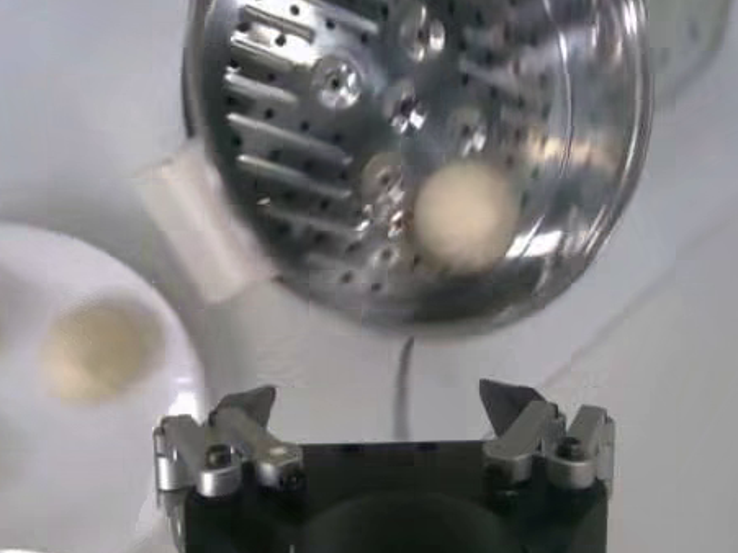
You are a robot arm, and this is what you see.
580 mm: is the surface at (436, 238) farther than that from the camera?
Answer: no
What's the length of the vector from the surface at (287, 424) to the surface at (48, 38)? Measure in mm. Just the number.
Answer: 399
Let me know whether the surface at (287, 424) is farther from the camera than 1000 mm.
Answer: no
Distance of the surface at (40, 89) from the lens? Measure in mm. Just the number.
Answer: 437
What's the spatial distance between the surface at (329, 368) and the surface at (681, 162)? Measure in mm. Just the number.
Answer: 500
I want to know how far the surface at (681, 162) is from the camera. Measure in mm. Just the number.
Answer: 664
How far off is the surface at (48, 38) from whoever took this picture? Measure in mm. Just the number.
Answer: 436
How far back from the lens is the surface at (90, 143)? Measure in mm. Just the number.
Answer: 453
